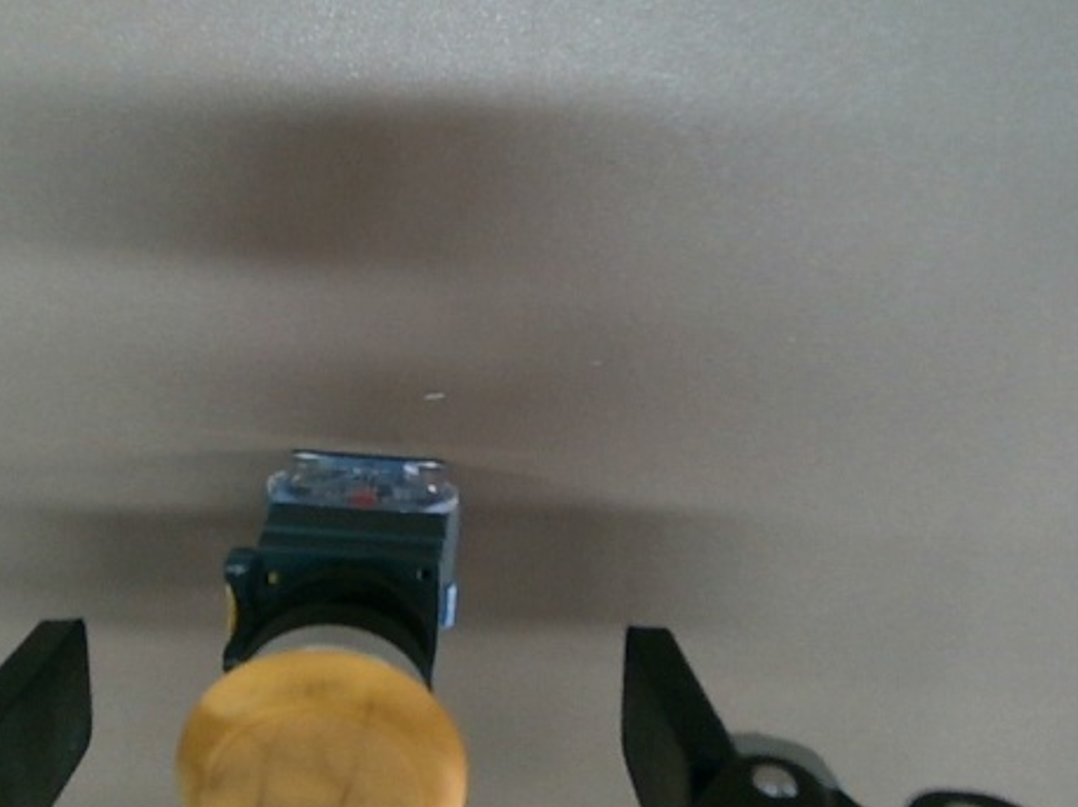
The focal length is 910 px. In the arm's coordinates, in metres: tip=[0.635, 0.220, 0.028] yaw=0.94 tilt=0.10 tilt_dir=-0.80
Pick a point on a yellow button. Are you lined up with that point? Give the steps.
Yellow button: pixel (325, 765)
Where the gripper would land: (364, 650)
Offset right in the picture ≈ -0.001 m
Offset up in the picture ≈ 0.012 m, ignoring height (the point only appears below the landing spot because of the viewpoint)
Picture right, in the arm's axes = (cos(yaw), sin(yaw)) = (cos(0.94), sin(0.94)) = (0.590, 0.808)
Picture up, in the arm's axes = (-sin(yaw), cos(yaw)) = (-0.808, 0.590)
Move = offset right × picture right + offset up × picture up = -0.001 × (0.590, 0.808) + 0.012 × (-0.808, 0.590) = (-0.010, 0.006) m
New position = tip + move = (0.635, 0.220) + (-0.010, 0.006) = (0.625, 0.226) m
Length of the move = √((-0.010)² + 0.006²) = 0.012 m
Lined up (within 0.02 m)? 0.012 < 0.02, so yes
